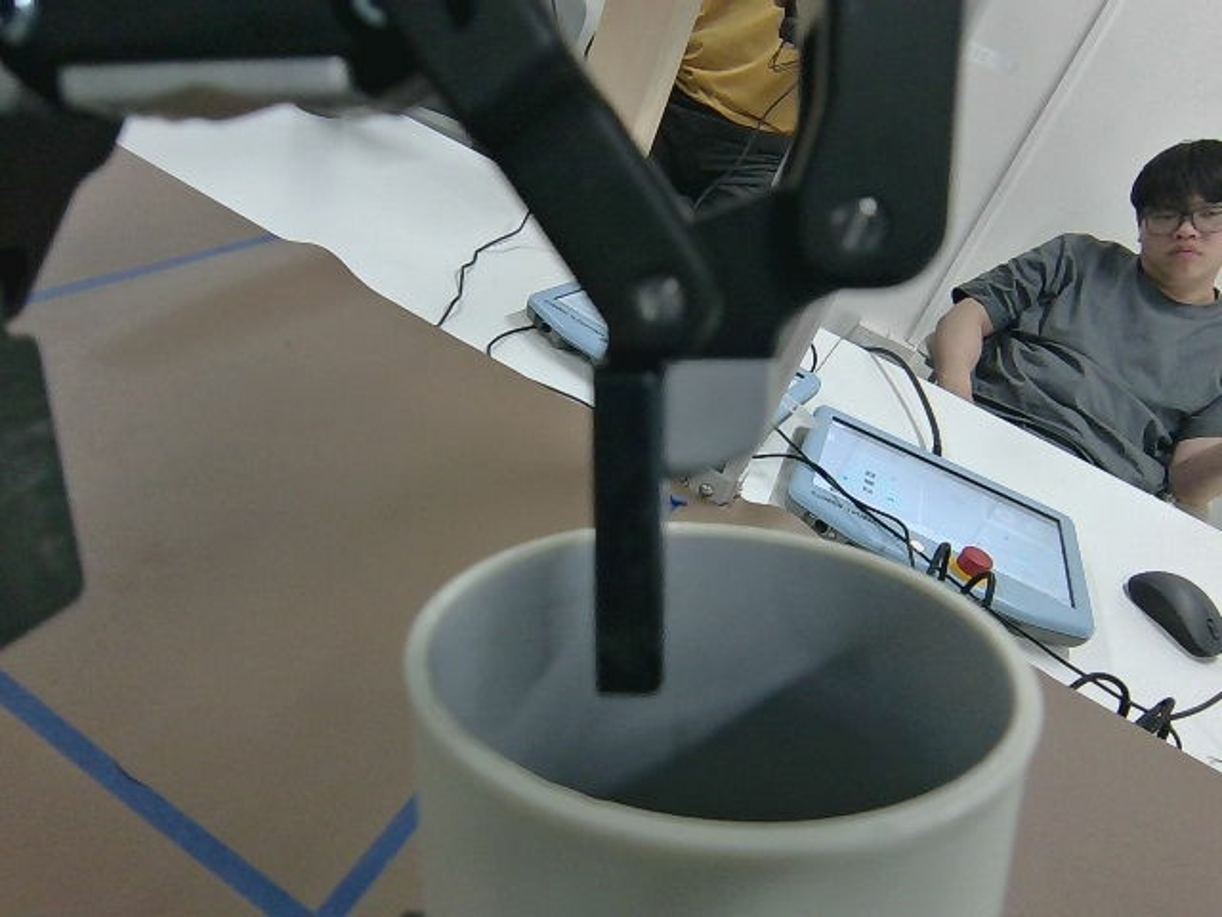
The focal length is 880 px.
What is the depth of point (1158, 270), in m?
1.628
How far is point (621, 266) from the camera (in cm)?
9.9
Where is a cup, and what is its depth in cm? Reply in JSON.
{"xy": [825, 759], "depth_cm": 14.1}
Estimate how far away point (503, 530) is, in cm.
52.5
